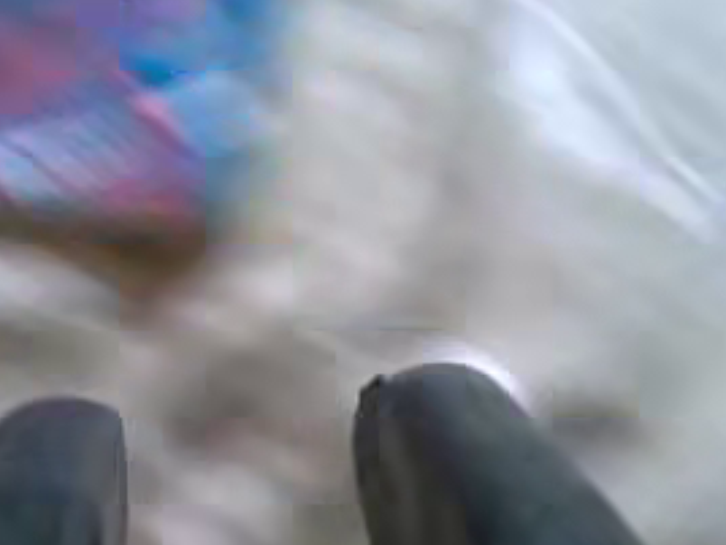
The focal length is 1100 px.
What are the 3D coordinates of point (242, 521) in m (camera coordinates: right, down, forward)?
(-0.029, 0.060, 0.257)

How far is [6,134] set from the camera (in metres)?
0.247

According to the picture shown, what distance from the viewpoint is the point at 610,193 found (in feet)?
0.899

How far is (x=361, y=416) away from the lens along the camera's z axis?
0.104 metres

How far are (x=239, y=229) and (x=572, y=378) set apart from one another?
0.088 meters

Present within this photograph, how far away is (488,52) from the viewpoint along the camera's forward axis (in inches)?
10.80

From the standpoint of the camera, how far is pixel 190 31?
0.256m

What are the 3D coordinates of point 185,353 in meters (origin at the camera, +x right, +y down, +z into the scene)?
(-0.042, 0.019, 0.253)

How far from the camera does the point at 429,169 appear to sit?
0.266 meters

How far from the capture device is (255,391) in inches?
10.08

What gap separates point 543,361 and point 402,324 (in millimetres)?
36

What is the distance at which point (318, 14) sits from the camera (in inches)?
10.41

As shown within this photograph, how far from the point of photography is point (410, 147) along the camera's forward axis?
0.871 ft

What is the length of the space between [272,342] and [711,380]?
107mm

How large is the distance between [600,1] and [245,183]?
101 millimetres

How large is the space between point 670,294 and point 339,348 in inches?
3.21

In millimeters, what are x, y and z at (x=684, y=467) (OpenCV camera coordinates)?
(78, 48, 275)
